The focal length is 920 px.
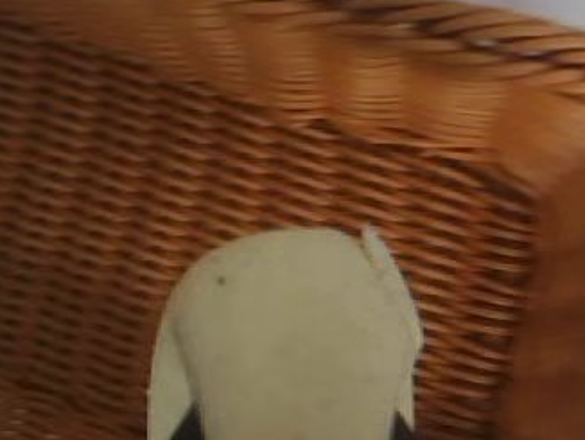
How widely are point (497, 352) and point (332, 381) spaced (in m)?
0.203

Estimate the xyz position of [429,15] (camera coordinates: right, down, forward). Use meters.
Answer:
(0.030, -0.045, 0.206)

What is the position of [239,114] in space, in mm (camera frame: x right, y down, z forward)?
(-16, -33, 289)

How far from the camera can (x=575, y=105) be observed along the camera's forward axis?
0.206 meters

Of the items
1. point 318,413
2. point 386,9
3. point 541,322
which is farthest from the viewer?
point 541,322

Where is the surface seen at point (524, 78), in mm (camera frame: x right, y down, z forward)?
(51, -31, 202)

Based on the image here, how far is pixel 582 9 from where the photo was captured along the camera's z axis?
276 mm

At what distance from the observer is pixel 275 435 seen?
0.085m

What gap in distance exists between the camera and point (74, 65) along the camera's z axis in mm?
299

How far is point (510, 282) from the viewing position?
0.279 meters

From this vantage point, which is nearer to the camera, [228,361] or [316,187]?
[228,361]

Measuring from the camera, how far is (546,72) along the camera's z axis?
0.200 m

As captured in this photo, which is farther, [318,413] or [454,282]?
[454,282]

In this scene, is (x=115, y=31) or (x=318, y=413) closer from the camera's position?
(x=318, y=413)

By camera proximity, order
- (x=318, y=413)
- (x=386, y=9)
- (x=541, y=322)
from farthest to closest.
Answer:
1. (x=541, y=322)
2. (x=386, y=9)
3. (x=318, y=413)

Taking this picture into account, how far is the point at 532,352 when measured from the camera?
26.5 cm

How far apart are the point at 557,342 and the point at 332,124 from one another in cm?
9.1

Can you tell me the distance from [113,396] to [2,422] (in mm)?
35

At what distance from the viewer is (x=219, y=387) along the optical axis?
8.7 centimetres

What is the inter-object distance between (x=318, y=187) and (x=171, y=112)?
2.09 inches

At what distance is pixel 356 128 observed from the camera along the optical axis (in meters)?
0.277

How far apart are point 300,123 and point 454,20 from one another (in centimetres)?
8.6

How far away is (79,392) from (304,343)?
23.4 cm
